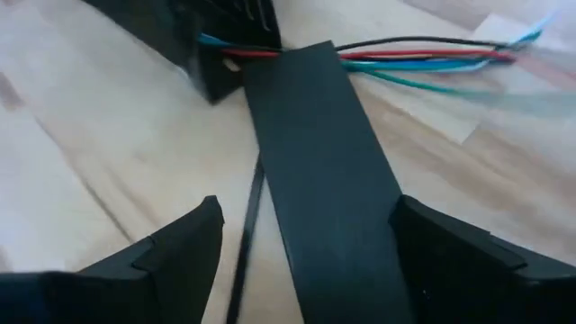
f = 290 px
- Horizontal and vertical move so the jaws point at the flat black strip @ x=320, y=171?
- Right by 0.003 m, up by 0.010 m.
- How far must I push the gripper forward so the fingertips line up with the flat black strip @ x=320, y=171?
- 0.015 m.
